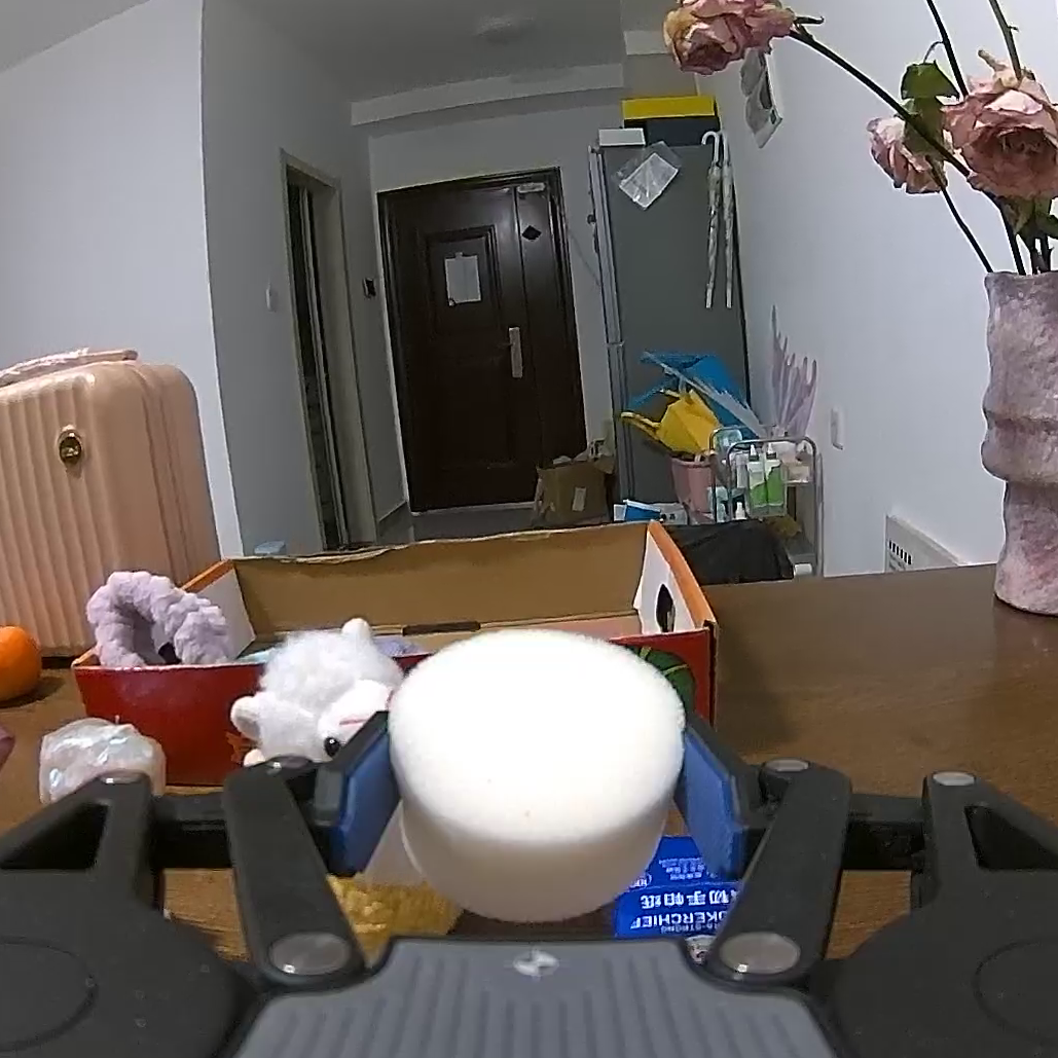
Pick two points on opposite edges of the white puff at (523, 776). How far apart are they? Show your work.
True size ≈ 4.5 cm
Edges: (397, 776), (677, 776)
Size in pixels = 677 - 397 = 280 px
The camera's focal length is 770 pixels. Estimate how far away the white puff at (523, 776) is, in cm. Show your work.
Depth = focal length × true size / size in pixels = 770 × 4.5 / 280 = 12.4 cm
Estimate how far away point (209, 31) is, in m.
2.31
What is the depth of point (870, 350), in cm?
143.3
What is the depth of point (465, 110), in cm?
409.9
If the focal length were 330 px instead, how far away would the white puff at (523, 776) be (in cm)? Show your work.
Depth = focal length × true size / size in pixels = 330 × 4.5 / 280 = 5.3 cm
